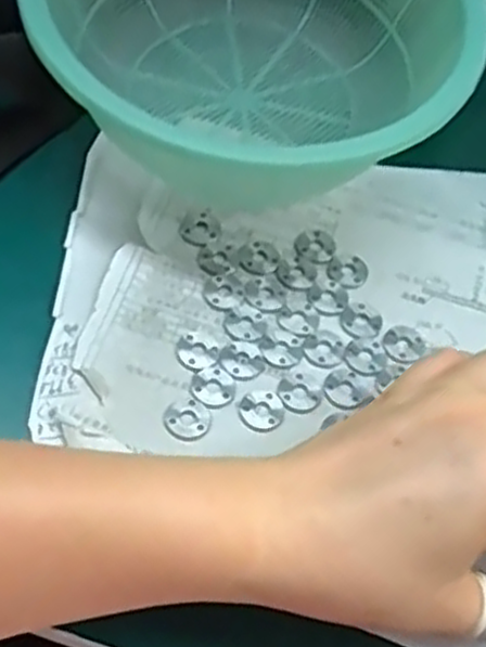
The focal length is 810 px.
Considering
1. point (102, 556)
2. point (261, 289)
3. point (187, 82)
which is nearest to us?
point (102, 556)

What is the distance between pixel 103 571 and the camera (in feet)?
0.722

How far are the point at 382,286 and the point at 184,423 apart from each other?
0.108 metres

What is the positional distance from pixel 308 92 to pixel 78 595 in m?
0.277

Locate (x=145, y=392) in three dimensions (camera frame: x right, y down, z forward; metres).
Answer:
(-0.038, 0.027, 0.311)

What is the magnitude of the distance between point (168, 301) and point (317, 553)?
0.465 ft

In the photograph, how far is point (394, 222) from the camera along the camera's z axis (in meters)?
0.374

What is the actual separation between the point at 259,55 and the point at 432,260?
0.138 m

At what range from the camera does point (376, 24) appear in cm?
41.9

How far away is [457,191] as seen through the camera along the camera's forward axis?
0.387 meters

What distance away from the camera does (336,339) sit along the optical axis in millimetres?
334

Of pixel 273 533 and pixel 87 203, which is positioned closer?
pixel 273 533

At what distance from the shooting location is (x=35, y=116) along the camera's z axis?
14.96 inches

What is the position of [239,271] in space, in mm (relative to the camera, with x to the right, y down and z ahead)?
(-2, -21, 348)

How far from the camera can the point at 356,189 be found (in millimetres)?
380

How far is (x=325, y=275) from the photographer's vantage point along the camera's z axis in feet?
1.155

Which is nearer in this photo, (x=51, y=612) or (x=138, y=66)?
(x=51, y=612)

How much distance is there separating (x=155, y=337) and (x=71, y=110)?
12.4 centimetres

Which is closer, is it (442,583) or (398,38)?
(442,583)

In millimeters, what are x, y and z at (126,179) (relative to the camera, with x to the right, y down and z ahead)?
(-51, -62, 364)

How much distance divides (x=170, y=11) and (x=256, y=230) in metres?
0.135

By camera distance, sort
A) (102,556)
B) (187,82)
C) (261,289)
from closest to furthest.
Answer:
(102,556) < (261,289) < (187,82)

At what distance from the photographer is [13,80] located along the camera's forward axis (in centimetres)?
37.6
